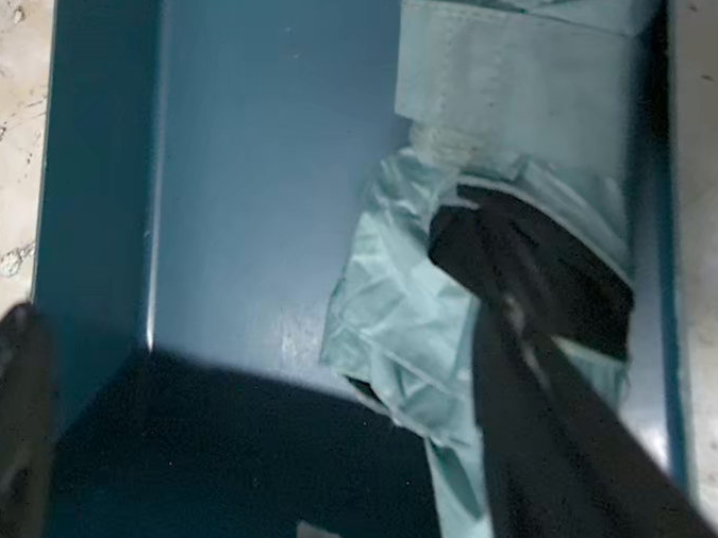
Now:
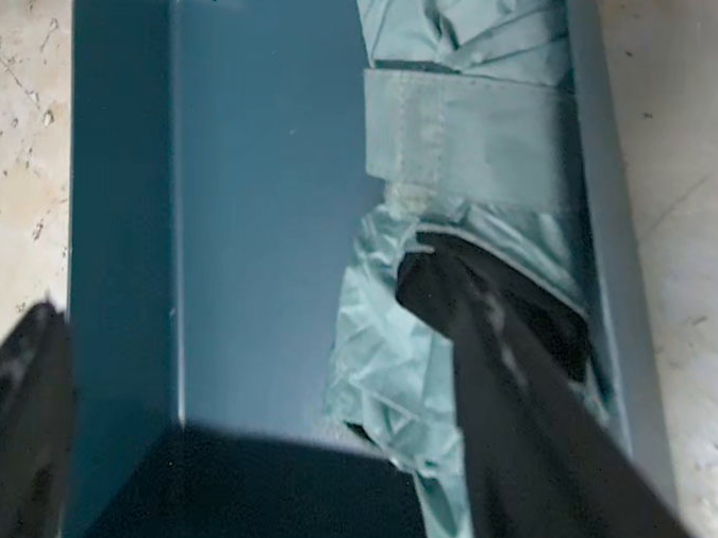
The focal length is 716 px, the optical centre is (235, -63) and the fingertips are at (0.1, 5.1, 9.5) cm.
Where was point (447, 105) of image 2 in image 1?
[506, 47]
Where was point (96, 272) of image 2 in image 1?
[68, 188]
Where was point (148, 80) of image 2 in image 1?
out of view
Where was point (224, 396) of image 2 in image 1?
[199, 324]
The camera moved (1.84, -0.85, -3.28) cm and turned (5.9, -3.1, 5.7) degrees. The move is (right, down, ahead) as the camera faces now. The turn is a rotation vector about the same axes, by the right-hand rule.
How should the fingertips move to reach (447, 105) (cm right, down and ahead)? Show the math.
Same point in image 1: (506, 47)
Lens distortion: small
Corrected for the turn = (506, 47) rotated by (-5.9, 3.1, -5.7) degrees = (571, 96)
Shift in x = 571 - 447 = 124 px
Pixels from centre = 571 - 235 = 336 px
Depth = (focal length * move right - pixels from centre * move ahead) / shift = (716 * 1.84 - 336 * (-3.28)) / 124 = (1317.44 - (-1102.08)) / 124 = 2419.52 / 124 = 19.5 cm
Right of the camera ≈ 5.8 cm
Down from the camera ≈ 4.3 cm
Offset = (right, down, depth) - fingertips = (5.8, 4.3, 19.5) - (0.1, 5.1, 9.5) = (5.7, -0.8, 10.0) cm
Between the fingers? no
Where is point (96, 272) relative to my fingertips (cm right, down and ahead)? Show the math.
Same point in image 1: (68, 188)
Lens distortion: small
Corrected for the turn = (68, 188) rotated by (-5.9, 3.1, -5.7) degrees = (132, 285)
Shift in x = 132 - 96 = 36 px
Pixels from centre = 132 - 235 = -103 px
Depth = (focal length * move right - pixels from centre * move ahead) / shift = (716 * 1.84 - (-103) * (-3.28)) / 36 = (1317.44 - 337.84) / 36 = 979.6 / 36 = 27.2 cm
Right of the camera ≈ -5.3 cm
Down from the camera ≈ 12.0 cm
Offset = (right, down, depth) - fingertips = (-5.3, 12.0, 27.2) - (0.1, 5.1, 9.5) = (-5.4, 6.9, 17.7) cm
Between the fingers? no
